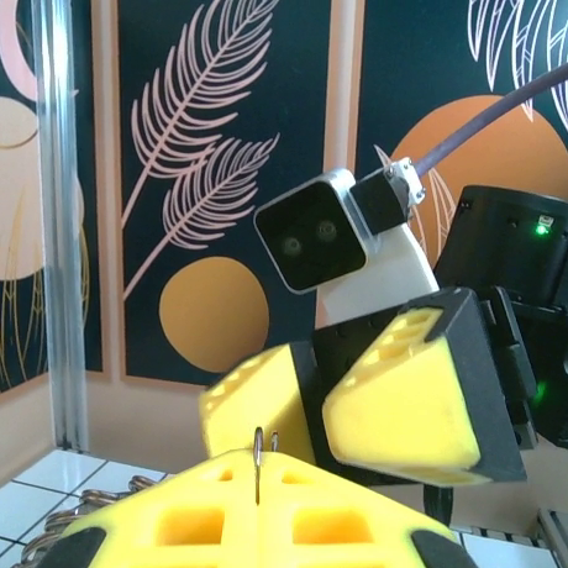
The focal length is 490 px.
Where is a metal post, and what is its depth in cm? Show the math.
Location: (53, 43)
Edge pixels: (43, 226), (79, 224)
Apparent size = √((79 − 43)² + (226 − 224)²) = 36 px
Actual size ≈ 5.5 cm
Depth = focal length × actual size / apparent size = 490 × 5.5 / 36 = 74.9 cm
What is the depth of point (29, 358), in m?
0.76
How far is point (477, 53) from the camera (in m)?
0.59
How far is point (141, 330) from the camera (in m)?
0.79
